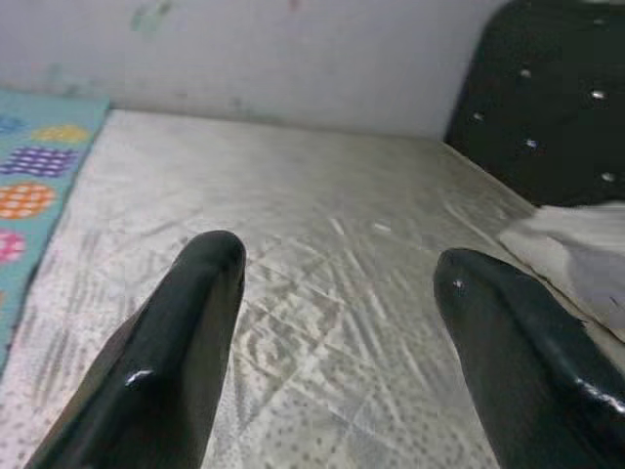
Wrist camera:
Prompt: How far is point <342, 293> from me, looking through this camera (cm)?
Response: 67.2cm.

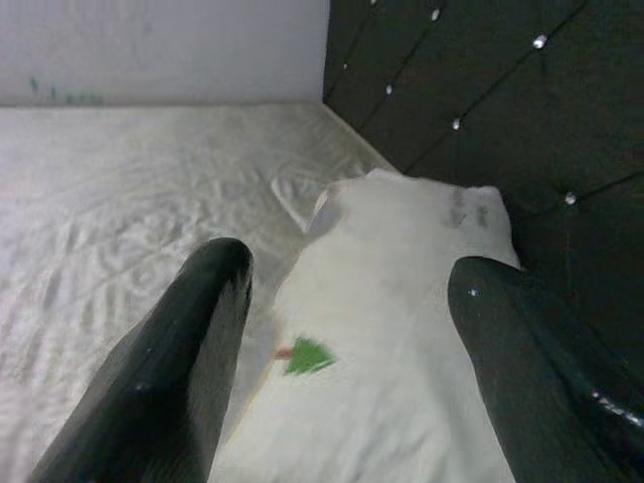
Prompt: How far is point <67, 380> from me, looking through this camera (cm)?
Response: 45.8cm.

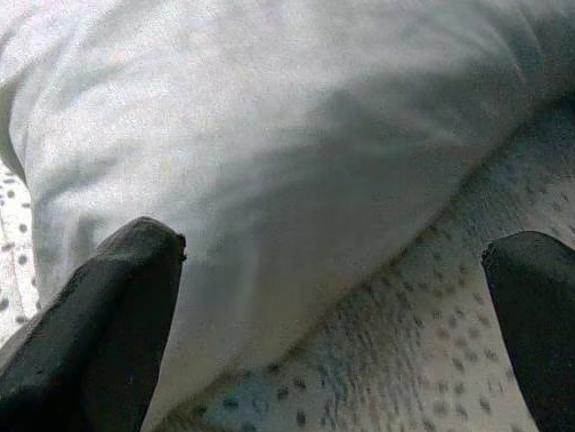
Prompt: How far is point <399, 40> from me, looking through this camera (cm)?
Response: 25.3cm.

